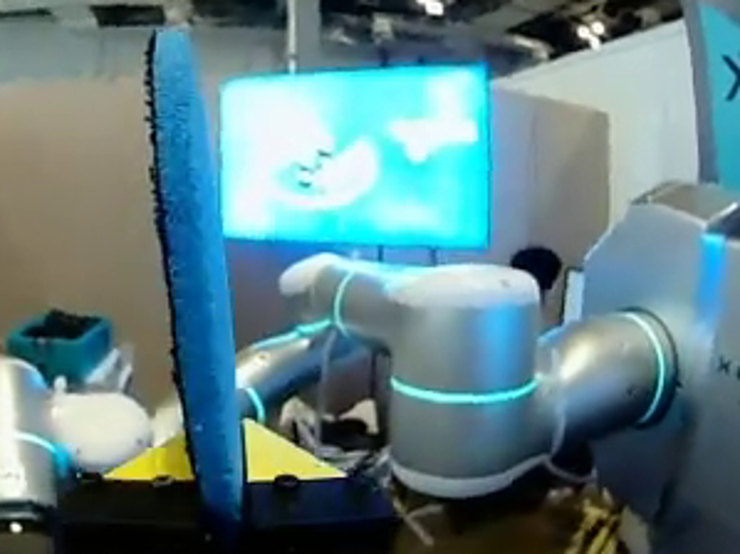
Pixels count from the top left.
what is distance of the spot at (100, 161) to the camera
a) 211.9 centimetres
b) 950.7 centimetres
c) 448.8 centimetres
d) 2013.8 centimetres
a
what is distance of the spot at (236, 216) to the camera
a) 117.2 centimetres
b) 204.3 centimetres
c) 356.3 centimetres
b
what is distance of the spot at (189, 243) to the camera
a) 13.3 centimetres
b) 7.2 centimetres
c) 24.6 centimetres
b
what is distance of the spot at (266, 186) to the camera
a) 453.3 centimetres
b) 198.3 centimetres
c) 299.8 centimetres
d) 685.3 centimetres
b
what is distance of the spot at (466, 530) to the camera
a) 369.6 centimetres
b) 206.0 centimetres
b
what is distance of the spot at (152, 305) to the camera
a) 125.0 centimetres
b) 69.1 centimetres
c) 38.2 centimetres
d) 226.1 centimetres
d
